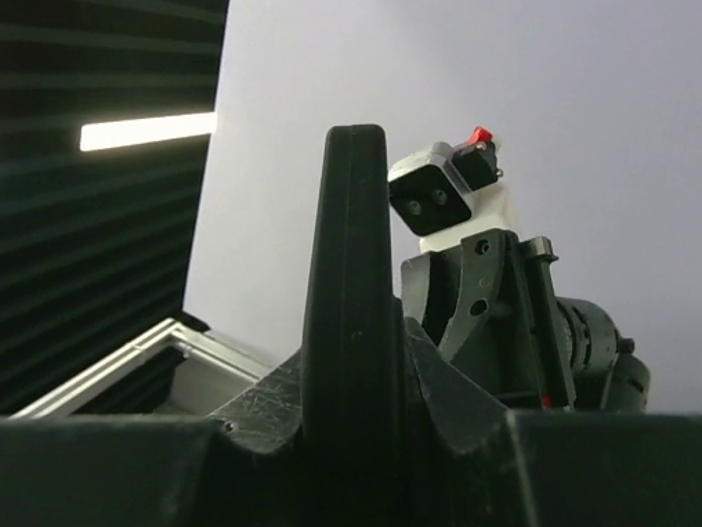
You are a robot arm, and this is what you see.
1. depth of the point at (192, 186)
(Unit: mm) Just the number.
2875
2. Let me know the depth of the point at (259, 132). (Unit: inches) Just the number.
33.0
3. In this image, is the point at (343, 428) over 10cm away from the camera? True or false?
false
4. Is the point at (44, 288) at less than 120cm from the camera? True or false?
false
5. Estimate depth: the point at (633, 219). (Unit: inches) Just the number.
26.7
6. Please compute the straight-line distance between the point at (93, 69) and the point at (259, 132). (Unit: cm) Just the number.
155.7
